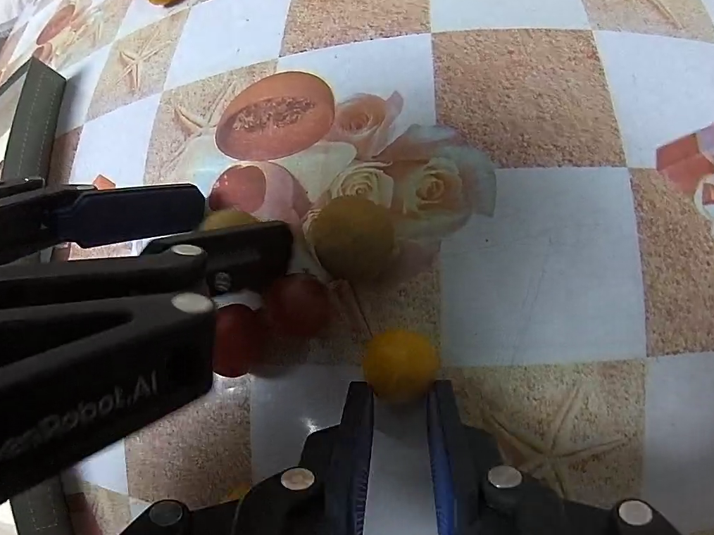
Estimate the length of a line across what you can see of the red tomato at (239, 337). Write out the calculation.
True size ≈ 2.3 cm
Edge pixels: (236, 377), (242, 305)
Size in pixels = √((242 - 236)² + (377 - 305)²) = 72 px
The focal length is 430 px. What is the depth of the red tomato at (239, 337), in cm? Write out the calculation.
Depth = focal length · true size / size in pixels = 430 · 2.3 / 72 = 13.7 cm
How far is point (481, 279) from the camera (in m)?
0.134
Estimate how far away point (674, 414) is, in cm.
11.5
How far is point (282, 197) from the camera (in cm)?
15.3
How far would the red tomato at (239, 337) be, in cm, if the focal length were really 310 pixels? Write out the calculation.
Depth = focal length · true size / size in pixels = 310 · 2.3 / 72 = 9.9 cm
